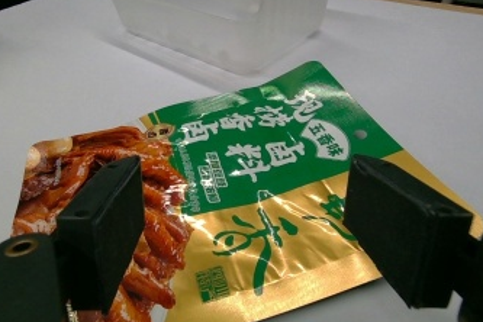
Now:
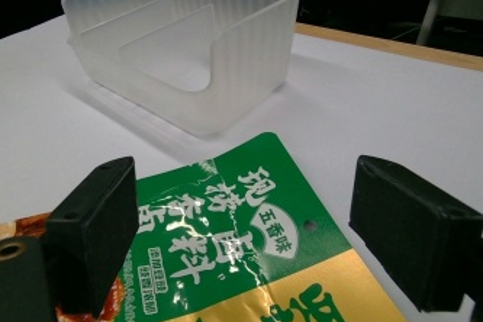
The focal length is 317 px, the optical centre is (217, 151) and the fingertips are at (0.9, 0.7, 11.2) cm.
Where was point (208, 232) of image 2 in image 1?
[260, 142]
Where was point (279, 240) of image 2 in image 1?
[330, 146]
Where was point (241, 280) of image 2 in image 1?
[296, 178]
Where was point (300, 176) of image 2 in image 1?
[347, 96]
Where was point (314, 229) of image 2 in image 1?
[364, 137]
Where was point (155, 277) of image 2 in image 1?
[215, 175]
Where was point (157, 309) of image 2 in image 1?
[219, 199]
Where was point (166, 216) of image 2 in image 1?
[219, 129]
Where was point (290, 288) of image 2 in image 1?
[345, 182]
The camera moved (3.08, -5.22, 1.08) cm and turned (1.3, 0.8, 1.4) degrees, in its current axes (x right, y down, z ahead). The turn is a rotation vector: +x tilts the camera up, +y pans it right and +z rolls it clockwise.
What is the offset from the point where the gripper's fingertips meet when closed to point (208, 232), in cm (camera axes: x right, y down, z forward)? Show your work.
Match in image 1: (260, 142)
Lens distortion: small
With the camera's turn undone = (260, 142) rotated by (-1.3, -0.8, -1.4) degrees = (255, 148)
Parallax in y = 148 − 232 = -84 px
Pixels from centre = 148 − 151 = -3 px
Depth = (focal length × move down − pixels from centre × move ahead) ÷ parallax = (317 × (-5.22) − (-3) × 1.08) ÷ (-84) = (-1654.74 − (-3.24)) ÷ (-84) = -1651.5 ÷ (-84) = 19.7 cm
Right of the camera = (x − centre x) × depth ÷ focal length = (208 − 217) × 19.7 ÷ 317 = -0.6 cm
Down from the camera = (y − centre y) × depth ÷ focal length = (232 − 151) × 19.7 ÷ 317 = 5.0 cm
From the fingertips = (right, down, depth) − fingertips = (-0.6, 5.0, 19.7) − (0.9, 0.7, 11.2) = (-1.5, 4.3, 8.5) cm
If I closed now, would that point be between the fingertips? no
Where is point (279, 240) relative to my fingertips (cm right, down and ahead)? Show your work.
Match in image 1: (330, 146)
Lens distortion: small
With the camera's turn undone = (330, 146) rotated by (-1.3, -0.8, -1.4) degrees = (325, 151)
Parallax in y = 151 − 240 = -89 px
Pixels from centre = 151 − 151 = 0 px
Depth = (focal length × move down − pixels from centre × move ahead) ÷ parallax = (317 × (-5.22) − 0 × 1.08) ÷ (-89) = (-1654.74 − 0) ÷ (-89) = -1654.74 ÷ (-89) = 18.6 cm
Right of the camera = (x − centre x) × depth ÷ focal length = (279 − 217) × 18.6 ÷ 317 = 3.6 cm
Down from the camera = (y − centre y) × depth ÷ focal length = (240 − 151) × 18.6 ÷ 317 = 5.2 cm
From the fingertips = (right, down, depth) − fingertips = (3.6, 5.2, 18.6) − (0.9, 0.7, 11.2) = (2.7, 4.5, 7.4) cm
If I closed now, would that point be between the fingertips? no
